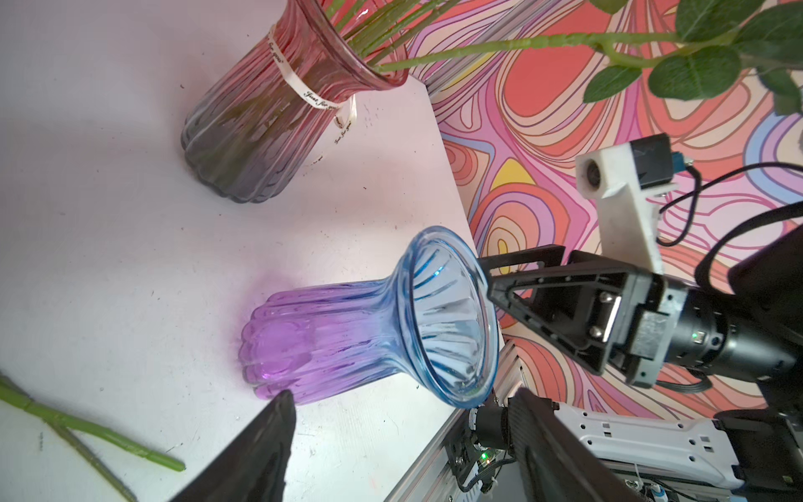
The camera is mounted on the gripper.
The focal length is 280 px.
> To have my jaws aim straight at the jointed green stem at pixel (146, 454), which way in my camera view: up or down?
Down
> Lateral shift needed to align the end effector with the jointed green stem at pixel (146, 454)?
Left: 0.187 metres
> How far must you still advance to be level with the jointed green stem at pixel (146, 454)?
Approximately 0.061 metres
